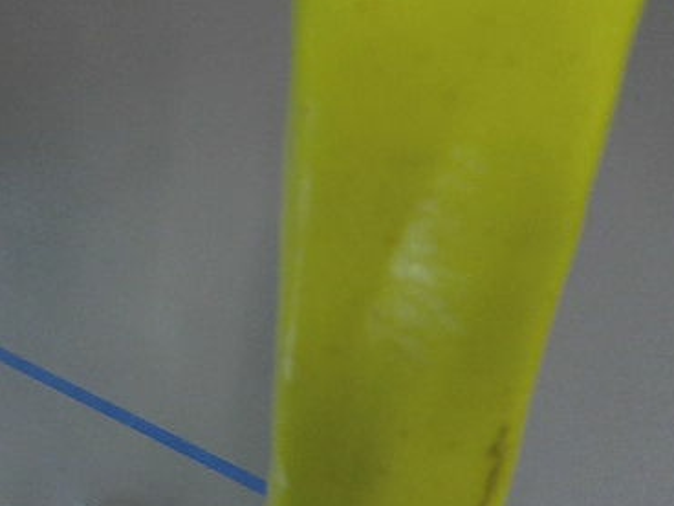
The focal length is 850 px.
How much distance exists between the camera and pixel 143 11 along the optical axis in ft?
1.270

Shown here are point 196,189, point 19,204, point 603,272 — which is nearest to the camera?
point 603,272

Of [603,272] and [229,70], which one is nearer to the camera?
[603,272]

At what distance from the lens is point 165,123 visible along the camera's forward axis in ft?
1.329

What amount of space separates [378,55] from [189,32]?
30.1cm

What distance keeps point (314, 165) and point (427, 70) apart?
0.020 m

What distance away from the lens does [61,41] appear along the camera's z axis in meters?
0.411

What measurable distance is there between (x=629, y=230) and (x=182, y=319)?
0.746 ft

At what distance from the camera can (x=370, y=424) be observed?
11.8 cm

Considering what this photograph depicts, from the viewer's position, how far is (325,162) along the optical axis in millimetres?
109

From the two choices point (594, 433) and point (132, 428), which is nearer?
point (594, 433)

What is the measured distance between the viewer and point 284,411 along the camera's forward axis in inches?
4.99

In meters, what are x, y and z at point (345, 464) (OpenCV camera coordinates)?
(0.001, 0.030, 0.122)

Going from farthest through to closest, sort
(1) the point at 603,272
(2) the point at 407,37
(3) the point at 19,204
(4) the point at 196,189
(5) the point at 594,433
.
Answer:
(3) the point at 19,204 → (4) the point at 196,189 → (5) the point at 594,433 → (1) the point at 603,272 → (2) the point at 407,37

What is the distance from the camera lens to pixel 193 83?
39.1cm

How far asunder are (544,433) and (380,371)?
29.3 centimetres

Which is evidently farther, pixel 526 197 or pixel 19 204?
pixel 19 204

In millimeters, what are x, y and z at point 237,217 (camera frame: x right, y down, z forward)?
(-49, -17, 409)

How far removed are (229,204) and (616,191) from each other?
6.94 inches

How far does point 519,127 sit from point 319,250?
0.030 m

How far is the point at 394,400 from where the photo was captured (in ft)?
0.382

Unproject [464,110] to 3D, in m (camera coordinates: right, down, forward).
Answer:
(0.015, -0.017, 0.103)

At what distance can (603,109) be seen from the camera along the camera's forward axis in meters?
0.113
